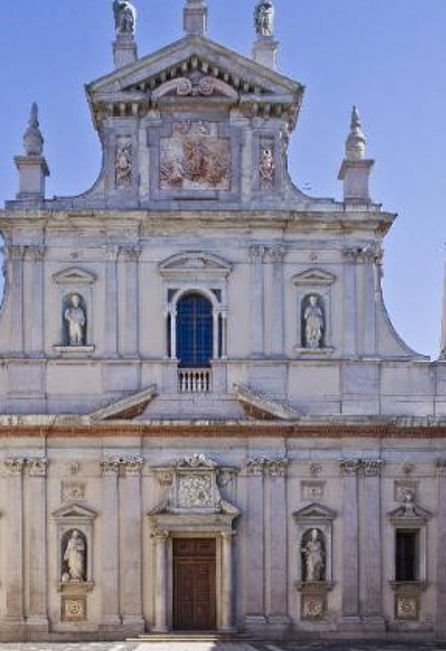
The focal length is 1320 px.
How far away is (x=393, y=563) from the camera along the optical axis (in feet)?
125

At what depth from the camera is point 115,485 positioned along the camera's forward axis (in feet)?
123

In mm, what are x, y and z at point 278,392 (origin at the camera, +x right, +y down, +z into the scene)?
(1603, 1916, 37940)

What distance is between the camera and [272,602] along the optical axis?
37.4 metres

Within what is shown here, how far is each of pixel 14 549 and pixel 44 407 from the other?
4092 mm

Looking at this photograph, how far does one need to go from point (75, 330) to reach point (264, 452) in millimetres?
6470

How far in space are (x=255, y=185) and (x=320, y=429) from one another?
7391mm

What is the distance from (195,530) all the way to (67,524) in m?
3.66

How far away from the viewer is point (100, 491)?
37745mm

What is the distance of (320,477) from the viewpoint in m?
38.1

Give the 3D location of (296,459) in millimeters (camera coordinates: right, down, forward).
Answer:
(2095, 3834, 37970)

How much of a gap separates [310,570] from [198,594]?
3.25m

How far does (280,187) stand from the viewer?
38981 millimetres

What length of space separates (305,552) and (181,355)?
6.68 meters

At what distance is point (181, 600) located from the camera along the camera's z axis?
3756 cm

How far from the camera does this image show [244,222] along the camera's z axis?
38262mm

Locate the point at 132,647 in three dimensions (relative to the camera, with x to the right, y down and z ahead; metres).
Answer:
(-2.23, 7.97, 32.69)

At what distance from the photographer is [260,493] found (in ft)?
124
